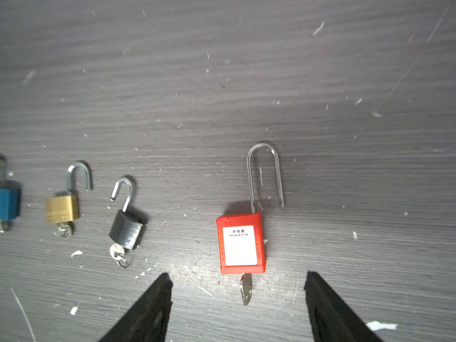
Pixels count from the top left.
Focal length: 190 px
From the camera's view, which way should the gripper move to get away from the black padlock located at 127,225: right or left? Format: JSON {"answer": "right"}
If the red padlock located at 239,228 slid steadily rightward across the picture while the black padlock located at 127,225 stayed put, would their side-to-side gap shrink at first? Format: JSON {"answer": "no"}
Sweeping your eyes left to right across the picture, which one do you see second, the red padlock located at 239,228 or the brass padlock located at 61,205? Format: JSON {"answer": "the red padlock"}
Which way should the wrist shift in the image, left or right, to go from hovering above the brass padlock located at 61,205 to hovering above the shiny shackle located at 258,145? Format: JSON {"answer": "right"}
